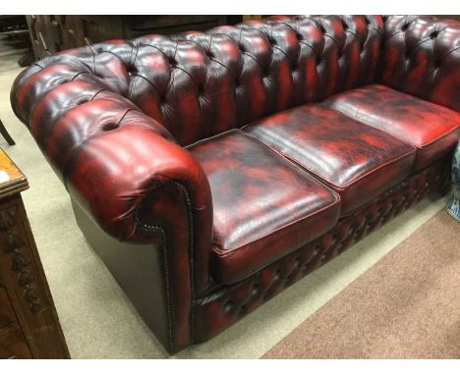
### The sofa seat cushion located at (336, 151) — how long is it? Measure in centimeters. Just the number.
61

### The rolled sofa arm located at (123, 174) or the sofa base panel located at (313, 252): which one is nearer the camera?
rolled sofa arm

### From this vantage point, how far off is the sofa seat cushion located at (336, 151)? Measure in centimeters. Just the number.
223

